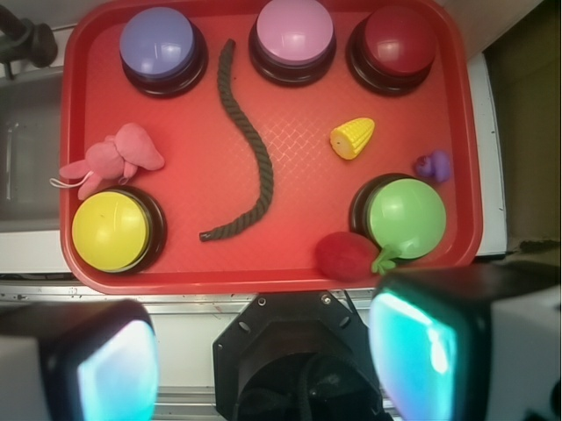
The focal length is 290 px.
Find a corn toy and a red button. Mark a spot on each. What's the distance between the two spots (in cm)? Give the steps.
Corn toy: pixel (351, 137), depth ≈ 25.4 cm
Red button: pixel (399, 41), depth ≈ 25.3 cm
Difference in the image plane ≈ 10.2 cm
Depth difference = 25.4 − 25.3 = 0.1 cm
Total distance = √(difference in the image plane² + depth difference²) = √(10.2² + 0.1²) = 10.2 cm
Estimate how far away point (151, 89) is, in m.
0.283
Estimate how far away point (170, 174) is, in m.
0.287
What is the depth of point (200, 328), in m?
0.284
